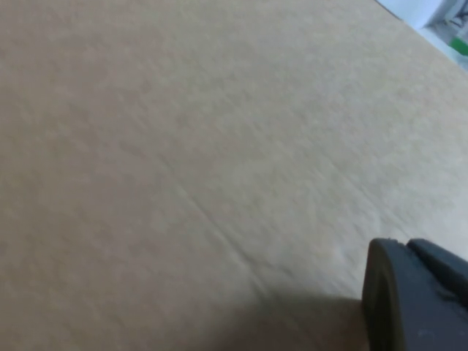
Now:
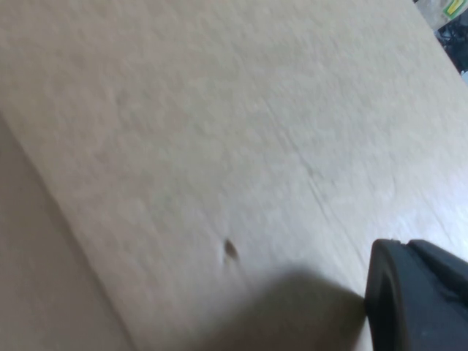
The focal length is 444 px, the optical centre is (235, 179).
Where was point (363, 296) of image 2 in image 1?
on the gripper
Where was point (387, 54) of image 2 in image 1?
[405, 127]
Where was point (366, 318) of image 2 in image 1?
on the gripper
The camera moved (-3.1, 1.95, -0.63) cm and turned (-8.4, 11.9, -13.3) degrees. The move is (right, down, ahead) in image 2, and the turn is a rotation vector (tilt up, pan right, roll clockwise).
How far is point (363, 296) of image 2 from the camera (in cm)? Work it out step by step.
In image 1: it moves with the camera, so can't triangulate
Depth by eye ≈ 11.8 cm
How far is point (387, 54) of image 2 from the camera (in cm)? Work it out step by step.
In image 1: (405, 127)
Lens distortion: small
Corrected for the turn = (405, 127) rotated by (8.4, -11.9, 13.3) degrees = (323, 94)
Shift in x = 323 - 387 = -64 px
Pixels from centre = 323 - 235 = 88 px
Depth = (focal length × move right - pixels from centre × move ahead) / shift = (444 × (-3.1) - 88 × (-0.63)) / (-64) = (-1376.4 - (-55.44)) / (-64) = -1320.96 / (-64) = 20.6 cm
